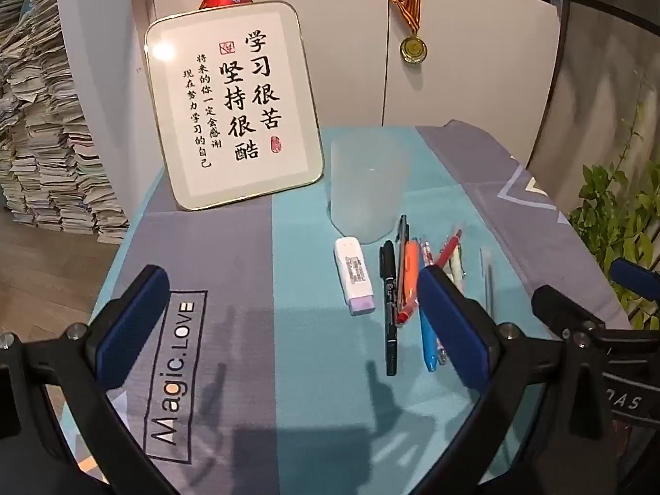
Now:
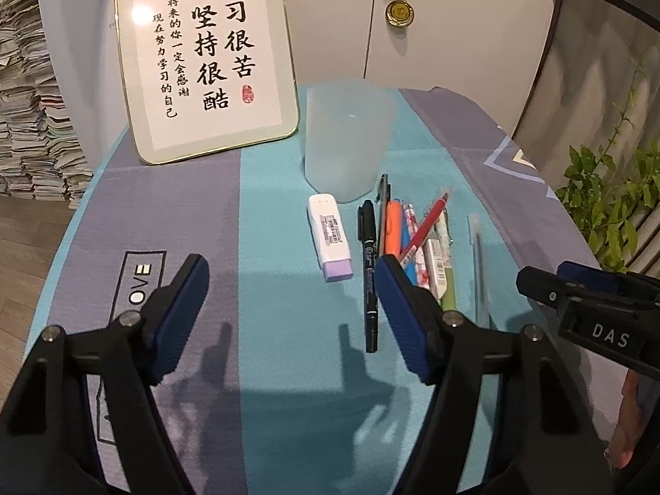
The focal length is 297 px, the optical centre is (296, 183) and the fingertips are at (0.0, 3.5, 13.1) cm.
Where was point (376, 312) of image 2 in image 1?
[396, 340]
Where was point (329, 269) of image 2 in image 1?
[354, 305]
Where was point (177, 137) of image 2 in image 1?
[212, 185]
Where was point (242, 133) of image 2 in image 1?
[272, 180]
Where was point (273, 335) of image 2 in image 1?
[305, 363]
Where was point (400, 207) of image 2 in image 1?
[417, 245]
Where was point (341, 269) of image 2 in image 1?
[364, 304]
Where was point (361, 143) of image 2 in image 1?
[381, 190]
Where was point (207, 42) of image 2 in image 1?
[235, 96]
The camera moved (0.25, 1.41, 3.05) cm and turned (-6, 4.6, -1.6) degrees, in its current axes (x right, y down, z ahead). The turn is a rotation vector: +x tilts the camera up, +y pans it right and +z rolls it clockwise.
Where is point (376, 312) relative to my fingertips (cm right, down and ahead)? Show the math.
Match in image 1: (396, 340)
Lens distortion: too large to triangulate
Depth ≈ 19.2 cm
Right of the camera ≈ 5.7 cm
Down from the camera ≈ 9.2 cm
From the fingertips = (right, down, depth) - fingertips = (5.7, 9.2, 19.2) - (0.0, 3.5, 13.1) = (5.7, 5.7, 6.1) cm
Between the fingers? no
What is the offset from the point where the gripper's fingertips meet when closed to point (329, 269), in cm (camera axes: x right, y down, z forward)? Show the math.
Match in image 1: (354, 305)
Lens distortion: small
Without the rotation = (354, 305) rotated by (6, -4.6, 1.6) degrees = (325, 270)
Parallax in x = 325 - 329 = -4 px, too small to triangulate
Depth ≈ 21.2 cm
Right of the camera ≈ 2.4 cm
Down from the camera ≈ 6.4 cm
From the fingertips = (right, down, depth) - fingertips = (2.4, 6.4, 21.2) - (0.0, 3.5, 13.1) = (2.4, 2.9, 8.1) cm
Between the fingers? no
